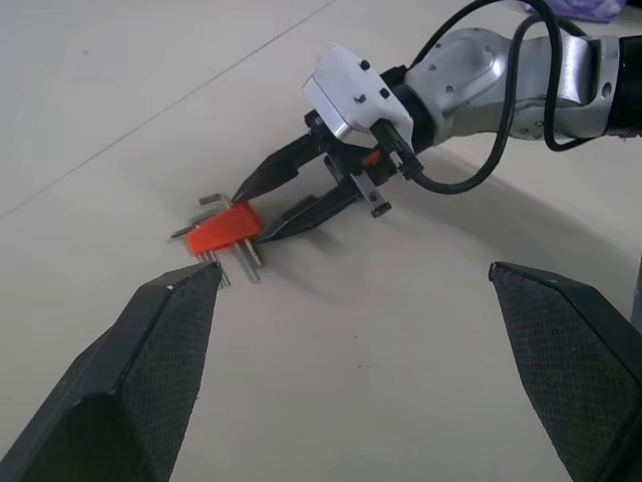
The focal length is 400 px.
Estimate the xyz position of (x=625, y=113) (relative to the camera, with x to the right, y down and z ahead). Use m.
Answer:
(0.169, -0.073, 0.221)

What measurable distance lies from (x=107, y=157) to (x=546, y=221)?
35.0 cm

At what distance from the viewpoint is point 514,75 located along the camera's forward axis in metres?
0.214

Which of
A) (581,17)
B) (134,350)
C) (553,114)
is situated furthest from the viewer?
(581,17)

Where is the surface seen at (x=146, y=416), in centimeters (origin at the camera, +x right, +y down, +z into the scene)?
(-2.8, 2.8, 6.3)

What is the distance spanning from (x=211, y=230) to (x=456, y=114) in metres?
0.171

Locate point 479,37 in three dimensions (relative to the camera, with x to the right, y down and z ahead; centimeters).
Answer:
(9.0, -11.9, 22.7)

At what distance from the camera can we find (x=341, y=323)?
0.246 meters

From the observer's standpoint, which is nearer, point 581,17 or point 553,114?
point 553,114

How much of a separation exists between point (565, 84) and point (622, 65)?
0.029 m

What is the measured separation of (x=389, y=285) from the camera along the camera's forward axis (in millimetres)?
266

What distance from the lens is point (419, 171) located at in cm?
20.7

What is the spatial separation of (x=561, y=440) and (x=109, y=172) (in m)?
0.311

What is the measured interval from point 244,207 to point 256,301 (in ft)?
0.219

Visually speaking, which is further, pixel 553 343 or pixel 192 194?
pixel 192 194

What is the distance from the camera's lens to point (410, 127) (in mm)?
209

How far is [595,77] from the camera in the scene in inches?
8.70

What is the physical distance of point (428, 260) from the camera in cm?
28.1

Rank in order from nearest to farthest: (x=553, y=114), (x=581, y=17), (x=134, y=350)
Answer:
(x=134, y=350), (x=553, y=114), (x=581, y=17)

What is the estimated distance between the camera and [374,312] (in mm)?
253

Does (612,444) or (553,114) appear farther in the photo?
(553,114)

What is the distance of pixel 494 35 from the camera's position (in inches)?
8.97
